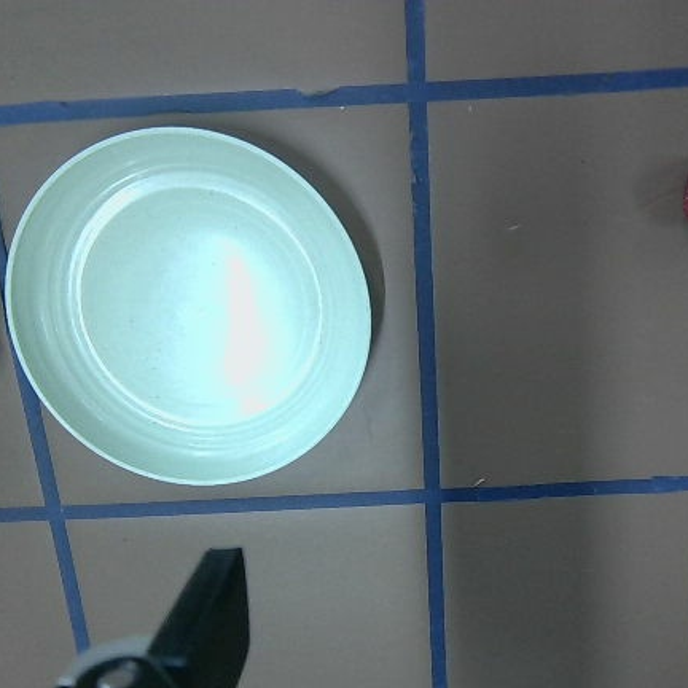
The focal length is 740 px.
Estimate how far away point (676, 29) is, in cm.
38.5
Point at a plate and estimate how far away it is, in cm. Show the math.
Position in the image: (188, 306)
Endpoints: (54, 173), (320, 438)
Span in pixels = √((320 − 54)² + (438 − 173)²) = 375 px
Actual span ≈ 19.8 cm
Depth = focal length × actual span ÷ span in pixels = 740 × 19.8 ÷ 375 = 39.1 cm
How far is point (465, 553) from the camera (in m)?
0.481
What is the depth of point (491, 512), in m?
0.472
